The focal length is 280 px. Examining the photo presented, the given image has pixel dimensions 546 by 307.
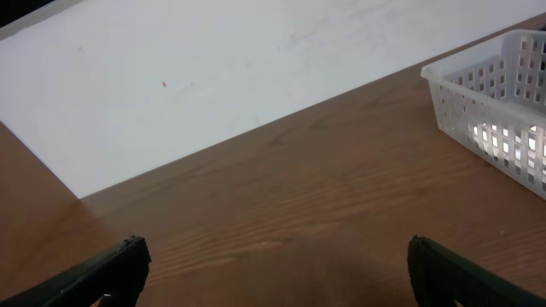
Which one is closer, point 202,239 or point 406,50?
point 202,239

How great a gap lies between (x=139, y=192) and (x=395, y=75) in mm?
599

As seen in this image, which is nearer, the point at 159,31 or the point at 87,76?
the point at 159,31

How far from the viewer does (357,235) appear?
292 millimetres

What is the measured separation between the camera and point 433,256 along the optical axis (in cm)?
7.9

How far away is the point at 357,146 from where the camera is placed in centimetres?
42.5

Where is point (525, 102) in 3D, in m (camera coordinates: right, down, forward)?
(0.322, -0.066, 0.351)

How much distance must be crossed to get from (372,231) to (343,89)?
1.244 feet

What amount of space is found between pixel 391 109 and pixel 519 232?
28.4 cm

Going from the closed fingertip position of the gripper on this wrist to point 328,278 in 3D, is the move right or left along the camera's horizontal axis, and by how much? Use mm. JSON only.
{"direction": "right", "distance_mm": 52}

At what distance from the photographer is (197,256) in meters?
0.360

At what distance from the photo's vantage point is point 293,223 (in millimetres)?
343

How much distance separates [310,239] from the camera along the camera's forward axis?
313 mm

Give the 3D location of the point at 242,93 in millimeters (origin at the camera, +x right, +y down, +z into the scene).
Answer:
(-68, -128, 584)

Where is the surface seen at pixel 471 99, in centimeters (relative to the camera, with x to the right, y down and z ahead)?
(20.0, -5.6, 27.9)

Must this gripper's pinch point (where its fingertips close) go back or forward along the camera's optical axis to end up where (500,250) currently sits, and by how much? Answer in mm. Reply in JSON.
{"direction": "forward", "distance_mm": 132}

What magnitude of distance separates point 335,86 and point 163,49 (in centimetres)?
35.6

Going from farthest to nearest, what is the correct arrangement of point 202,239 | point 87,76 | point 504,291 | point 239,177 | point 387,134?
point 87,76 → point 239,177 → point 387,134 → point 202,239 → point 504,291

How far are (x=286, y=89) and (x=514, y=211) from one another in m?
0.433

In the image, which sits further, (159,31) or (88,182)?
(88,182)

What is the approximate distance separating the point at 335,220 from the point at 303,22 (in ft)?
1.259

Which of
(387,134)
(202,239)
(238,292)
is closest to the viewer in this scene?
(238,292)

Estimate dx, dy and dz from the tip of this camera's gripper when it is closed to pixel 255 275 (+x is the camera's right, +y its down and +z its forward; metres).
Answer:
(-0.020, 0.099, 0.204)

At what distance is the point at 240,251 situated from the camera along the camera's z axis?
1.107 ft

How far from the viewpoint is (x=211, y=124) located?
0.615 m

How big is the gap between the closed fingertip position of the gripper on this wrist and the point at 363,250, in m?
0.211

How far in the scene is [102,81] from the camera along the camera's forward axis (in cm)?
56.3
